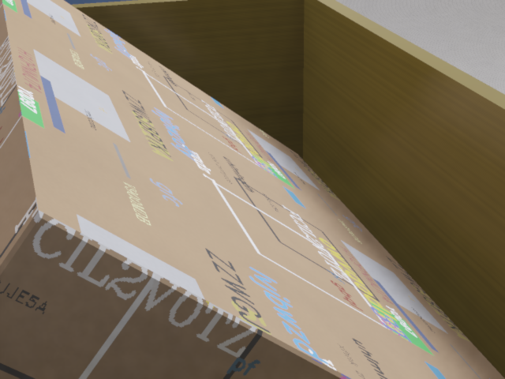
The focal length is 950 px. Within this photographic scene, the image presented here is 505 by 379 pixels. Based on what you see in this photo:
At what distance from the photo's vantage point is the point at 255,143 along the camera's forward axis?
1.462 feet

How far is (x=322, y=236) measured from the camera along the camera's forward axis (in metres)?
0.34

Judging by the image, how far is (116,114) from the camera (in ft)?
0.96

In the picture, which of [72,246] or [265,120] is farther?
[265,120]

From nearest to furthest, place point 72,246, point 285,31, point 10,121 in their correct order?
point 72,246 → point 10,121 → point 285,31

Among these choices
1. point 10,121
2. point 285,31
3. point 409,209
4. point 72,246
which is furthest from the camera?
point 285,31

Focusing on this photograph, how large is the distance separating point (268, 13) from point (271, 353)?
0.38m

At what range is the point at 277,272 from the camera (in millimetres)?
244

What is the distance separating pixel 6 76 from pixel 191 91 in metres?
0.21

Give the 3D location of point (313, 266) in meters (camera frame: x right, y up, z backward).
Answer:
(0.018, -0.023, -0.281)

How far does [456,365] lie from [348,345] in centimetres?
7.4

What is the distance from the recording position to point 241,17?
54.1 cm

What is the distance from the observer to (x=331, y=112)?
1.722 feet

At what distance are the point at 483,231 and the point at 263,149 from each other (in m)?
0.12

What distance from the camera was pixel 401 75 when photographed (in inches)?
16.82

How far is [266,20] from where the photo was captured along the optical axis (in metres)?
0.55

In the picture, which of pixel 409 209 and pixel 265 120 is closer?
pixel 409 209

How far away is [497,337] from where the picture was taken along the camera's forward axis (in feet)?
1.21

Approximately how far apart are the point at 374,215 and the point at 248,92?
0.408ft

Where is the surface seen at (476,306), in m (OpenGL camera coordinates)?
(0.090, -0.047, -0.382)

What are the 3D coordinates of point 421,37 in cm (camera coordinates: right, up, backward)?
(75.0, 67.3, -420.6)

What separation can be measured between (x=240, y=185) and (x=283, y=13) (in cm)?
24.7

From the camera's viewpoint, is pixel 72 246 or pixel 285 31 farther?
pixel 285 31
